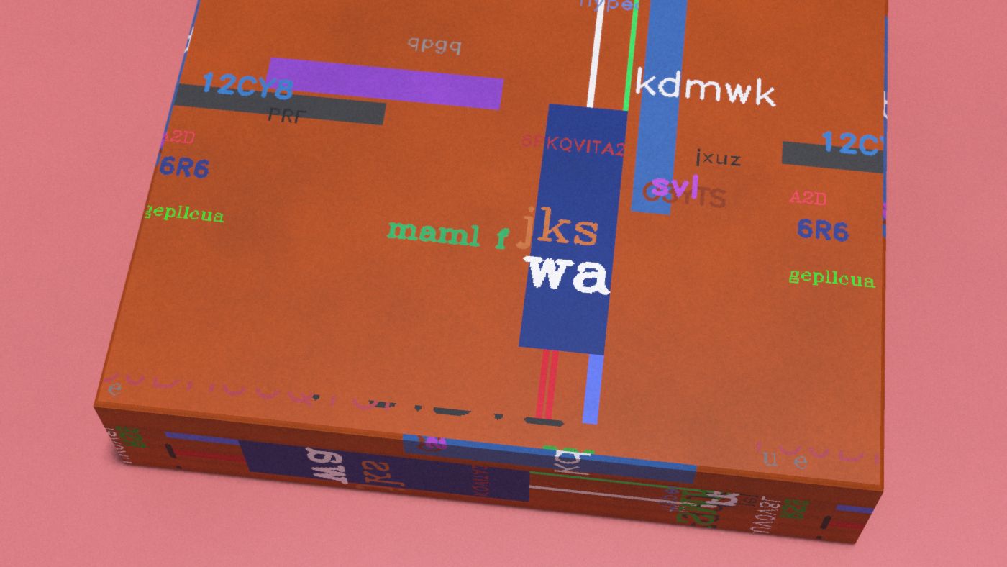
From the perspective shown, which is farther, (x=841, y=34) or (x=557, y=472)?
(x=841, y=34)

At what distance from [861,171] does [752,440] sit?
5.9cm

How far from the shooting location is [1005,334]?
0.319 m

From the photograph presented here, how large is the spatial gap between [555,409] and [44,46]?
0.484 feet

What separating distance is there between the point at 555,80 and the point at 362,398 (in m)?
0.075

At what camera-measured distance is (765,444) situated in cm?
27.9

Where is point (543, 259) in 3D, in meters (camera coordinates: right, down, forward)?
(0.007, -0.004, 0.296)

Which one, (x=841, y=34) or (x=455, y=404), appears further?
(x=841, y=34)

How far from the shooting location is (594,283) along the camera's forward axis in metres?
0.294

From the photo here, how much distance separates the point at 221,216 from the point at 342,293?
0.028 meters

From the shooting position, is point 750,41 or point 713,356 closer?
point 713,356

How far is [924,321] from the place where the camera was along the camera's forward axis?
321 mm

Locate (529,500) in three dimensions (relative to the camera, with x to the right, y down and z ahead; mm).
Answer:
(5, 39, 299)

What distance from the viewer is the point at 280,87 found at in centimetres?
31.4

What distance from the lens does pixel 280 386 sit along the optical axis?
0.933 feet

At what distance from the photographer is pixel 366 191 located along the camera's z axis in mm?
303

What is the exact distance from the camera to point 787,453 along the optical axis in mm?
278

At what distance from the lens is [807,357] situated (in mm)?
287

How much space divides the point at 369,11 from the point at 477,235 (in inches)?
2.17

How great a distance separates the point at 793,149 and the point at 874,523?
0.231 ft

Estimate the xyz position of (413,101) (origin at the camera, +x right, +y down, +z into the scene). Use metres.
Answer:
(-0.017, -0.035, 0.313)
